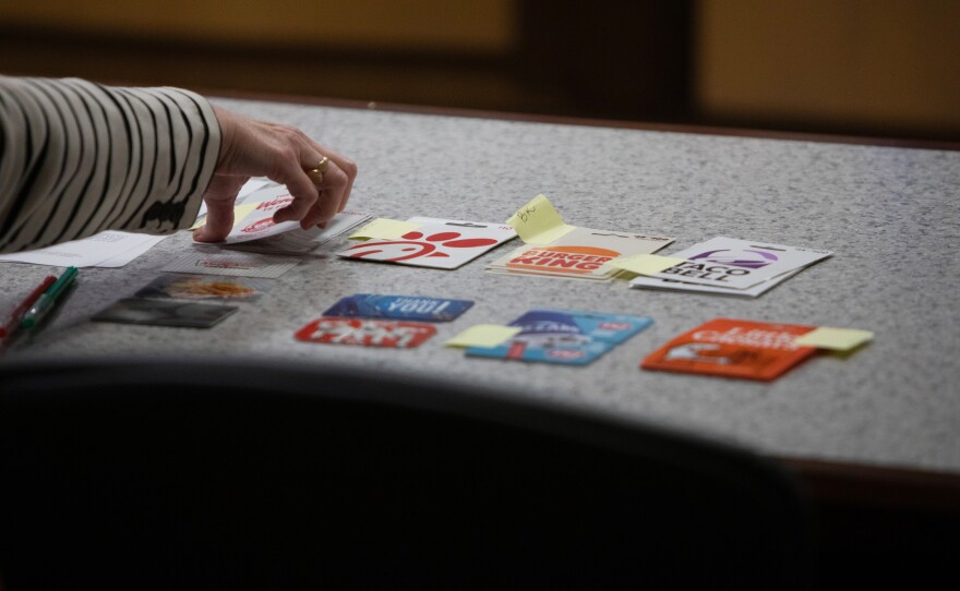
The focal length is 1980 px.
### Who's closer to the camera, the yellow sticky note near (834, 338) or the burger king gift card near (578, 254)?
yellow sticky note

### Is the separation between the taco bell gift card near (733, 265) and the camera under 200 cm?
Yes.

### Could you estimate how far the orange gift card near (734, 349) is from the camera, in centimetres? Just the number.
104.5

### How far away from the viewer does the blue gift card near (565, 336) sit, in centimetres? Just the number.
107.3

